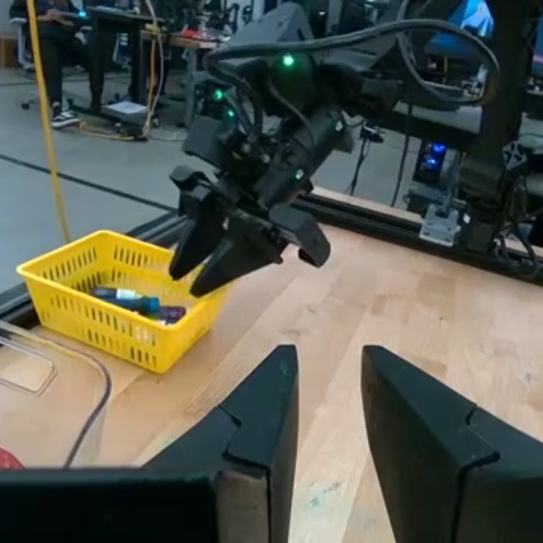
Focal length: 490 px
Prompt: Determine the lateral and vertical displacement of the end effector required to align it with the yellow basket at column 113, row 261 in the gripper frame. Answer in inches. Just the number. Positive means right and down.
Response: [-7.1, 3.8]

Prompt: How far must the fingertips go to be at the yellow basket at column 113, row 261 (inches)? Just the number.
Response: 16.6

